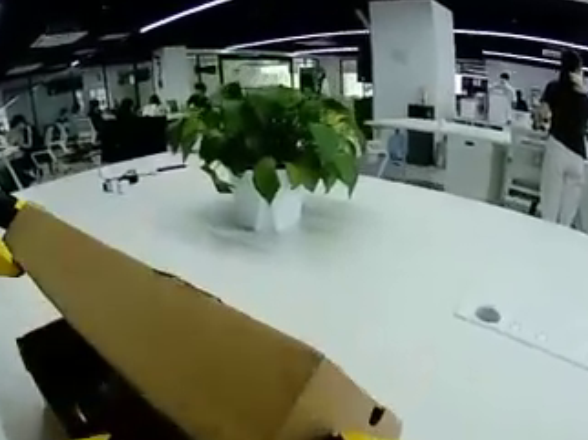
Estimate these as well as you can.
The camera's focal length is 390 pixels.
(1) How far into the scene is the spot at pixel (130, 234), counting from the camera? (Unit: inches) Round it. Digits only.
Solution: 30
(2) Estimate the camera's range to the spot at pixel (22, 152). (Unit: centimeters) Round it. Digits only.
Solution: 431
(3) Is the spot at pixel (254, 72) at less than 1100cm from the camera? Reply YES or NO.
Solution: YES.
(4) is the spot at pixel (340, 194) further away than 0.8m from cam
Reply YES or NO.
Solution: YES.
